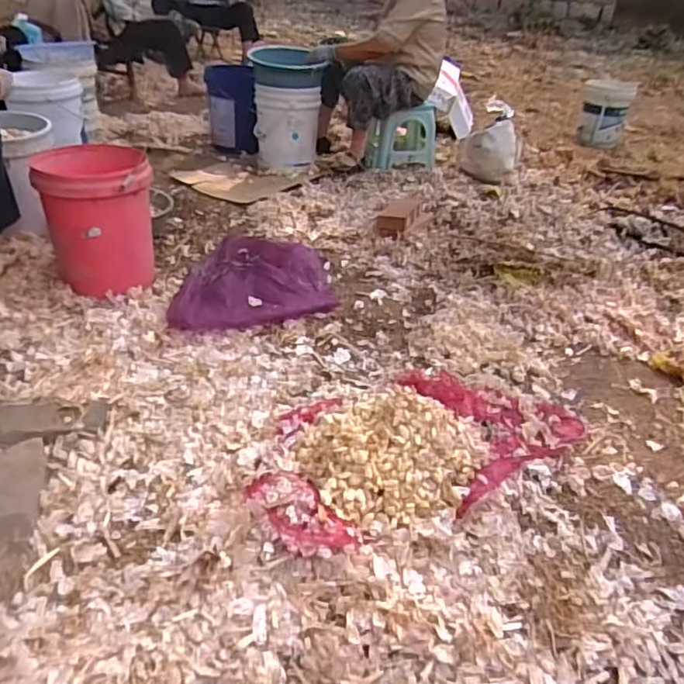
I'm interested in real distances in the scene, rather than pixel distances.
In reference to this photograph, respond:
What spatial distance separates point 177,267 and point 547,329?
1.275 m

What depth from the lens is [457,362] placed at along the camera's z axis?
64.75 inches

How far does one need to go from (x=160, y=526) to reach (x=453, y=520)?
57.9 centimetres

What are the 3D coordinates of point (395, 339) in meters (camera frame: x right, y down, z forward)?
(0.164, -0.008, 1.773)

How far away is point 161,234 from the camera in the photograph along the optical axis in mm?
2310

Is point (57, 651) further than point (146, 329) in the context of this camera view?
No

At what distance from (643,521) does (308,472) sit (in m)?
0.724

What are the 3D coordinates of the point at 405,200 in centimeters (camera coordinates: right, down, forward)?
(28.3, -62.6, 254.5)

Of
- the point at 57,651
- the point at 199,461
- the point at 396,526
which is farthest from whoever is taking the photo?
the point at 199,461

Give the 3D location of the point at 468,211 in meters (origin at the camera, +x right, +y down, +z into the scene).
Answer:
(0.524, -0.543, 2.393)

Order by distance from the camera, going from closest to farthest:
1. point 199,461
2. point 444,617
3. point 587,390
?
point 444,617 < point 199,461 < point 587,390

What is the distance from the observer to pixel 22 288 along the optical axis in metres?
1.782

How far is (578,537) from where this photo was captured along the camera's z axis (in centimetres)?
117.9

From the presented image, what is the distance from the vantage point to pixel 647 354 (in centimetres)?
174.2

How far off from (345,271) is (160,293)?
0.653 m

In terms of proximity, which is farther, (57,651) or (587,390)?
(587,390)

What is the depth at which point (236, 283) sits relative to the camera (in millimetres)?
1809

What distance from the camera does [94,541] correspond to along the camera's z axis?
1.070 meters

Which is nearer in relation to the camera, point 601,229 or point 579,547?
point 579,547

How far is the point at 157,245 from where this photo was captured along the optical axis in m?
2.217

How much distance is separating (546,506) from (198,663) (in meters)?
0.757

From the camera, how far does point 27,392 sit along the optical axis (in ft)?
4.464

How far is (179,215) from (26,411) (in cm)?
136.6
